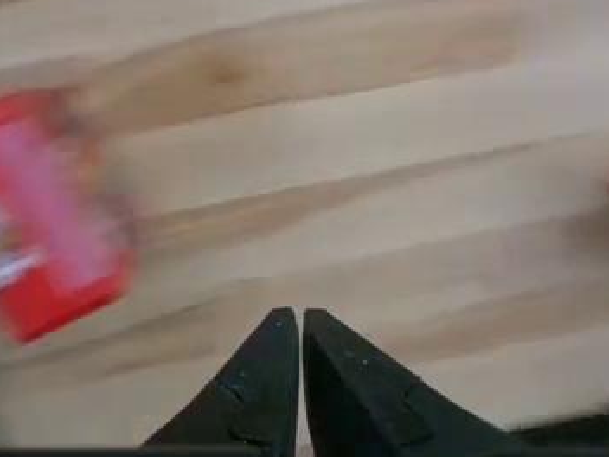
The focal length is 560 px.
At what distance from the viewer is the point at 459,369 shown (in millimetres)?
365

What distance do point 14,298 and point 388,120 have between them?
20.7 cm

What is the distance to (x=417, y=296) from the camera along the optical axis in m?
0.342

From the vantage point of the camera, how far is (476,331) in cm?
35.8

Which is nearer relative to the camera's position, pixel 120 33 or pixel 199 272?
pixel 120 33

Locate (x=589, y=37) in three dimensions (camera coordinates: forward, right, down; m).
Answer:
(0.311, 0.149, -0.101)

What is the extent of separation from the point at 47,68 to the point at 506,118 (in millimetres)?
241

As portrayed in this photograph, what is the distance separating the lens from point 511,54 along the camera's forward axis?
1.004ft

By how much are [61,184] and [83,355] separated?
174mm

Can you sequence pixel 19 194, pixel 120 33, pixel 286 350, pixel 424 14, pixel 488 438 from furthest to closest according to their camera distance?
1. pixel 424 14
2. pixel 120 33
3. pixel 19 194
4. pixel 286 350
5. pixel 488 438

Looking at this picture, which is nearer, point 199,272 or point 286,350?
point 286,350

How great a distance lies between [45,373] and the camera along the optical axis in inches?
12.33

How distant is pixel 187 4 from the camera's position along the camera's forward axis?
10.51 inches

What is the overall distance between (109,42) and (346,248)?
0.547 feet

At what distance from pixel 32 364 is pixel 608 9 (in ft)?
1.214

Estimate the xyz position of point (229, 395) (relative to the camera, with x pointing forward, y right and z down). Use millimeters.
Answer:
(69, -9, 21)

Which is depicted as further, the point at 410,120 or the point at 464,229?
the point at 464,229

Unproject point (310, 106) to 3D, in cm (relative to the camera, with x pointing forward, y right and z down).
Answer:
(29.4, 0.2, -6.3)

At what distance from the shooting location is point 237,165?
0.297m

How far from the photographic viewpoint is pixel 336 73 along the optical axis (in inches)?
11.48

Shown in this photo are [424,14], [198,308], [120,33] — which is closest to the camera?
[120,33]

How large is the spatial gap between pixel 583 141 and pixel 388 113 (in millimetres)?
116

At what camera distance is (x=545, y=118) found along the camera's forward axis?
1.054ft
